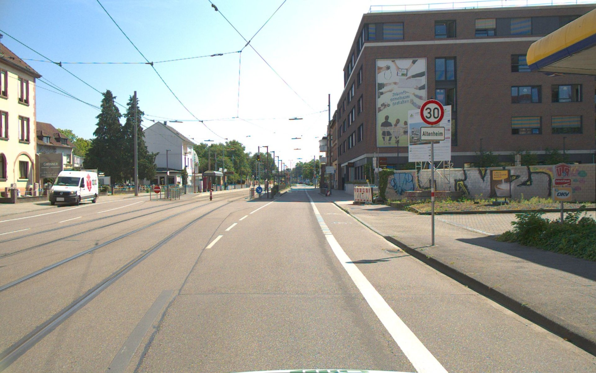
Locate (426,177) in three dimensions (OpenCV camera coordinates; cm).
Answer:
(773, -34, 3129)

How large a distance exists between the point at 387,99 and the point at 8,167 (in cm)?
3506

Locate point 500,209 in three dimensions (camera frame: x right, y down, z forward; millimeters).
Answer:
(8138, 1032, 20595)

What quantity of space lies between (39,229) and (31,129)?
110 feet

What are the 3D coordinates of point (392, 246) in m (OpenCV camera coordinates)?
(2.24, 1.52, 12.61)

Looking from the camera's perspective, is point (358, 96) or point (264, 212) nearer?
point (264, 212)

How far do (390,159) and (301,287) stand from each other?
43694mm

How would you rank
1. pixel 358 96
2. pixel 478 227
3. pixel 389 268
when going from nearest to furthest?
pixel 389 268 → pixel 478 227 → pixel 358 96

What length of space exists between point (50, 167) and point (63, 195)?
11.9 meters

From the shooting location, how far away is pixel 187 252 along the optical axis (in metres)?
11.4

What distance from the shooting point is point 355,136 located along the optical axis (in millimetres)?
58925

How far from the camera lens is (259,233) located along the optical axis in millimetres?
15661

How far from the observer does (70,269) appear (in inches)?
361

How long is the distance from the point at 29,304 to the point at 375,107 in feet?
150

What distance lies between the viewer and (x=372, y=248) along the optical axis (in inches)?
488

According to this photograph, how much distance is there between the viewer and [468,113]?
49377 millimetres

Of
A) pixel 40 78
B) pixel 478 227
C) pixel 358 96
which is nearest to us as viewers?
pixel 478 227

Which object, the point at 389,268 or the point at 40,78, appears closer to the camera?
the point at 389,268

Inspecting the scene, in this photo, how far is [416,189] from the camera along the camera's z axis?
105 feet

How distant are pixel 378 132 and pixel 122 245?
3993 centimetres

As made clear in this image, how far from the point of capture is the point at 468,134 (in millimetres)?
49413

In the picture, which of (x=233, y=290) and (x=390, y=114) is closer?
(x=233, y=290)

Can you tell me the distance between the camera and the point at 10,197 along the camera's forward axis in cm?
3904
